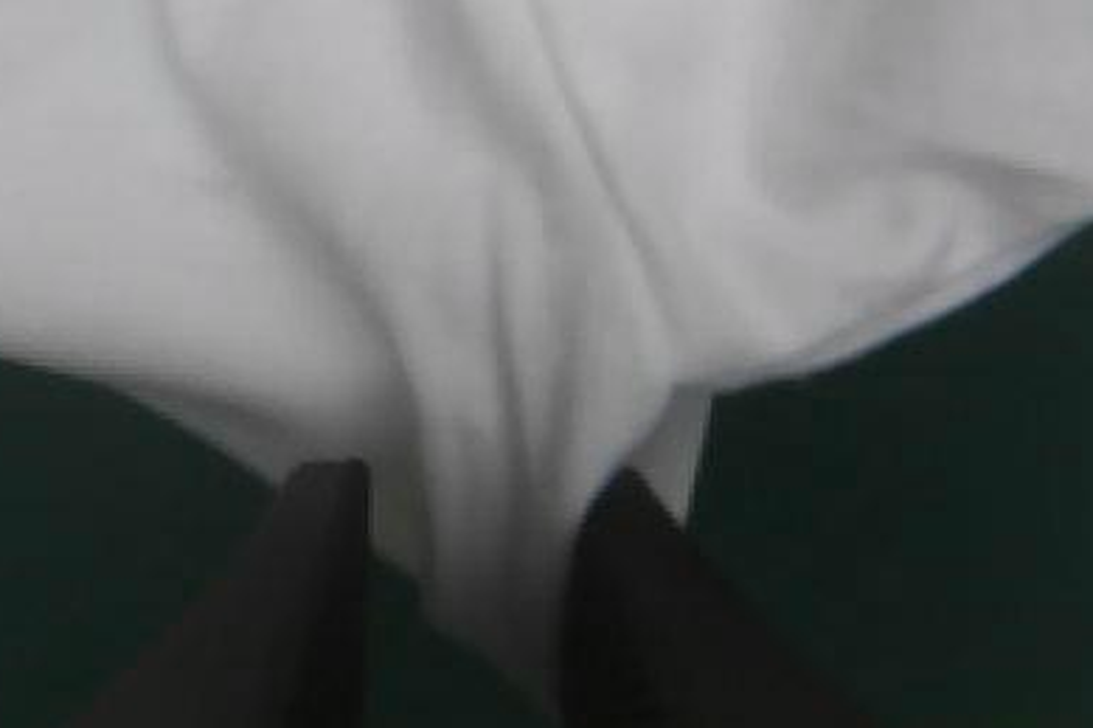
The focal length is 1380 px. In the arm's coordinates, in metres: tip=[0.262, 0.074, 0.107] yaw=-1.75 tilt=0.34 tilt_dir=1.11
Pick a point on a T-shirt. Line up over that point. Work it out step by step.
T-shirt: at (479, 293)
Where the gripper would land: (468, 558)
Gap right in the picture ≈ -0.001 m
Gap up in the picture ≈ 0.023 m
Picture right, in the arm's axes = (cos(yaw), sin(yaw)) = (cos(-1.75), sin(-1.75)) = (-0.178, -0.984)
Picture up, in the arm's axes = (-sin(yaw), cos(yaw)) = (0.984, -0.178)
Move = gap right * picture right + gap up * picture up = -0.001 * (-0.178, -0.984) + 0.023 * (0.984, -0.178) = (0.023, -0.003) m
Target = tip + move = (0.262, 0.074) + (0.023, -0.003) = (0.285, 0.071) m
Distance to move = sqrt(0.023^2 + (-0.003)^2) = 0.023 m
Already lined up (within 0.02 m)? 0.023 >= 0.02, so no
